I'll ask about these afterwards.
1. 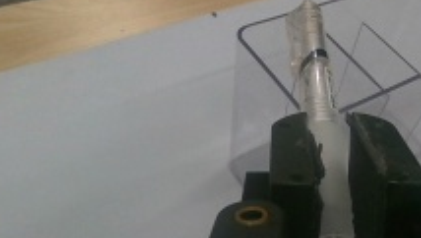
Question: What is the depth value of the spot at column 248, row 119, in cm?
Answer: approximately 21.6 cm

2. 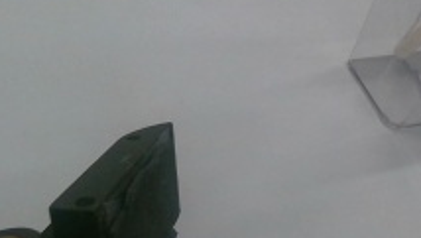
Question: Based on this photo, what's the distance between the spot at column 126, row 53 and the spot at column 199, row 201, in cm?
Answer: approximately 10.1 cm

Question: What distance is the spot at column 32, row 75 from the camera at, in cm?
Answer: approximately 23.0 cm

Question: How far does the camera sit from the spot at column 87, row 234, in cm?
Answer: approximately 6.8 cm

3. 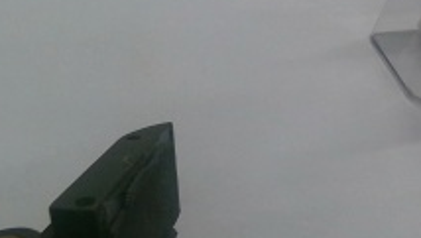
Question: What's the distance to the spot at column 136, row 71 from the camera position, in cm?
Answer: approximately 21.7 cm

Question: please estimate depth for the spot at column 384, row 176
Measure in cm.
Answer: approximately 18.9 cm

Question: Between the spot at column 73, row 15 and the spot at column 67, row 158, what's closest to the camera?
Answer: the spot at column 67, row 158

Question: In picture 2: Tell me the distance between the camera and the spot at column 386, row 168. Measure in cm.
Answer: approximately 20.8 cm

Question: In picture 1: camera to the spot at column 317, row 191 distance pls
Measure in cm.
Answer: approximately 8.2 cm

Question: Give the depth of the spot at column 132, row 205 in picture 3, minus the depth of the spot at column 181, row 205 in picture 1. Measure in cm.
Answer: -17.8 cm

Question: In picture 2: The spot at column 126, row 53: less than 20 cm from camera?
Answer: no

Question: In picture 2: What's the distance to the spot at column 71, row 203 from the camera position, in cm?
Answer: approximately 6.9 cm

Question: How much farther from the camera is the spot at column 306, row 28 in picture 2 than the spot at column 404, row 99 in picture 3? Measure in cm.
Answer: 5.9 cm

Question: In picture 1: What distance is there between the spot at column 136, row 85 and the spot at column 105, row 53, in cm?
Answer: approximately 4.0 cm

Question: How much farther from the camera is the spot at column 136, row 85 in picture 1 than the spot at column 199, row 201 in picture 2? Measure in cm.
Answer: 12.5 cm

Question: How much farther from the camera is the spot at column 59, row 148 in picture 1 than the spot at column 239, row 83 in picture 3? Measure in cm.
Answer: 5.8 cm

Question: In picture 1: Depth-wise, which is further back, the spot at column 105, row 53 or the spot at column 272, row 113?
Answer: the spot at column 105, row 53

